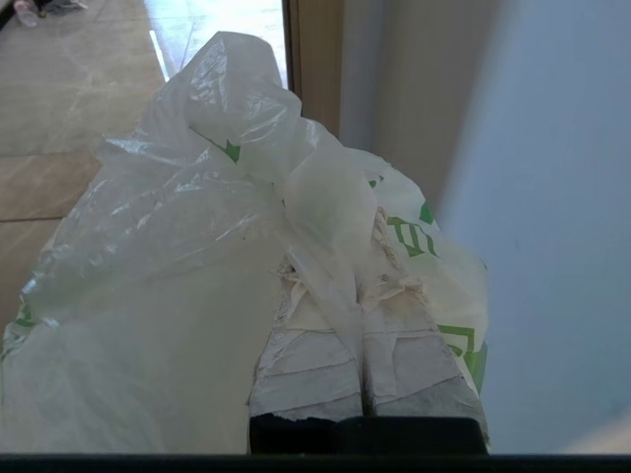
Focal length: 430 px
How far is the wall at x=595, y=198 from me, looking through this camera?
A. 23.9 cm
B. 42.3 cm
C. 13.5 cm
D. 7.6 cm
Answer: A
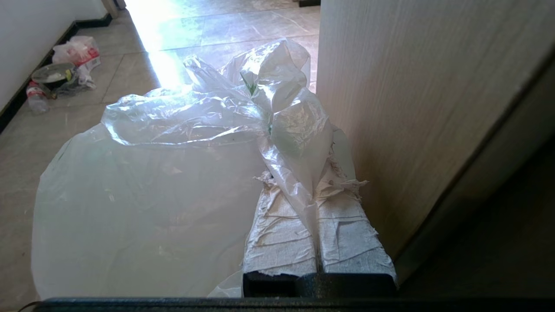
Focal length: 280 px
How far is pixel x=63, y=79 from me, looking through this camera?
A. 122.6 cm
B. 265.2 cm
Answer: A
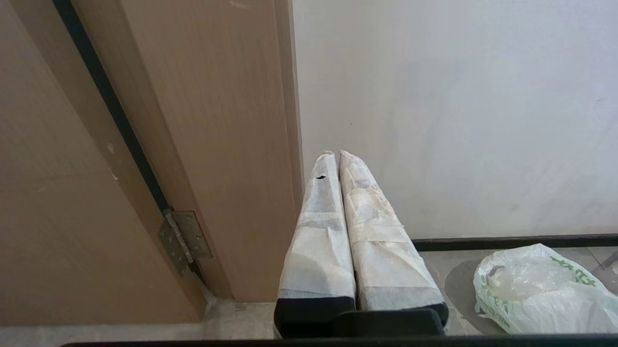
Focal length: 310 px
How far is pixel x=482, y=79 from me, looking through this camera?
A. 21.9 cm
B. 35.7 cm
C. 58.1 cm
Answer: C
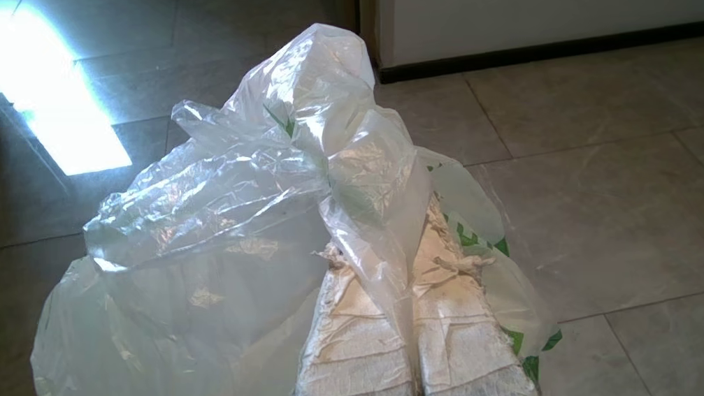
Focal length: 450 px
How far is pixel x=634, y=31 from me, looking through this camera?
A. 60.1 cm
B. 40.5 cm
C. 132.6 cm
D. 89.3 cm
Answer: C
